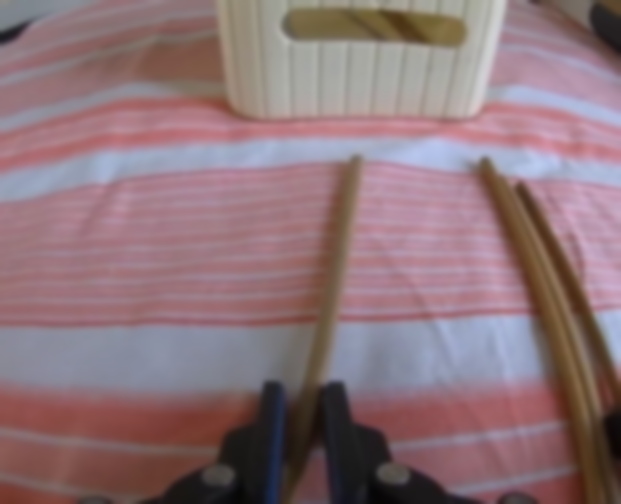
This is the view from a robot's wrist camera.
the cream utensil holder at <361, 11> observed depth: 18.2 centimetres
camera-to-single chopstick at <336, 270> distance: 15.4 centimetres
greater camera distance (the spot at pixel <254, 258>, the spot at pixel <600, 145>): The spot at pixel <600, 145>
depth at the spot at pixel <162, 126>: 22.2 centimetres
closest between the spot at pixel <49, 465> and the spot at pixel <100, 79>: The spot at pixel <49, 465>
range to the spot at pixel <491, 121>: 23.6 centimetres
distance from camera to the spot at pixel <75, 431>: 11.1 centimetres
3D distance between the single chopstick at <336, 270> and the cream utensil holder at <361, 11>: 13.4 centimetres
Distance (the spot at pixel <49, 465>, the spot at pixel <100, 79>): 28.2 centimetres
